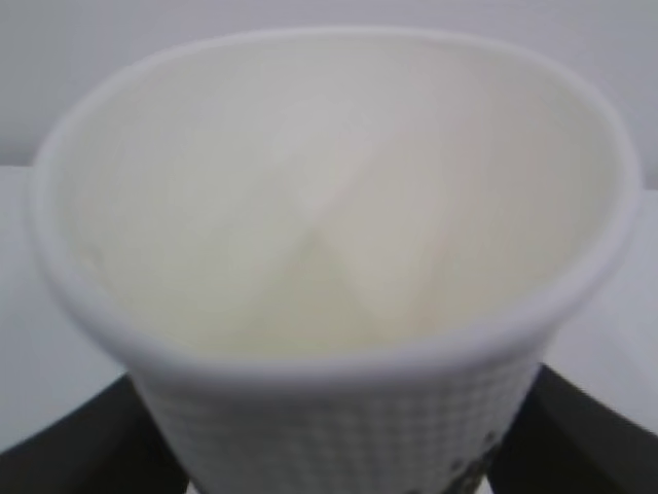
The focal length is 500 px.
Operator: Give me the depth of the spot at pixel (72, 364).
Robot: 17.7 cm.
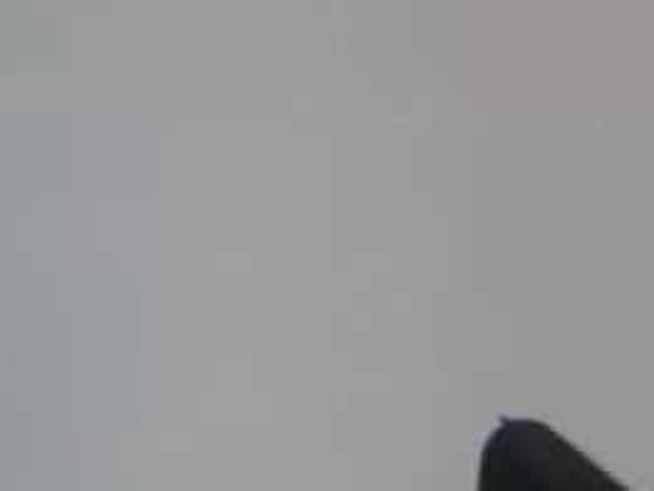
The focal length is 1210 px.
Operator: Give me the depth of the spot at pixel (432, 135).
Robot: 42.9 cm.
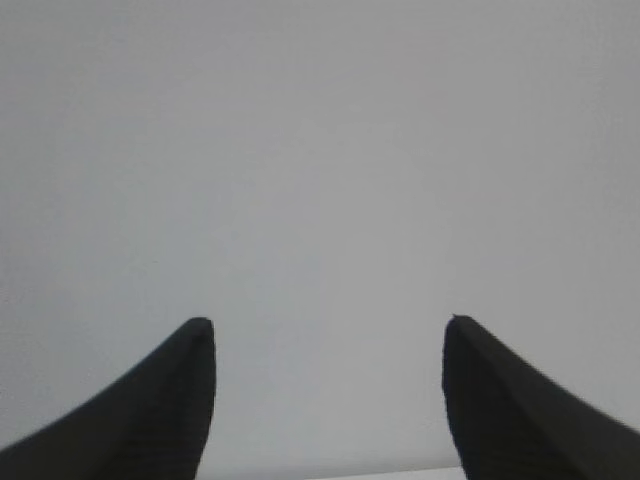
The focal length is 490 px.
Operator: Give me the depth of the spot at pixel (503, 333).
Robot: 56.2 cm.
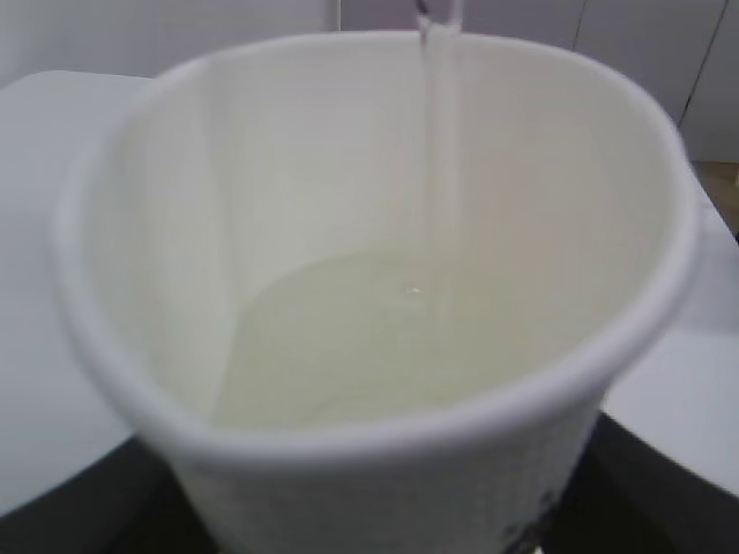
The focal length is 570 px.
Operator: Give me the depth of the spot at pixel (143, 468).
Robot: 6.6 cm.
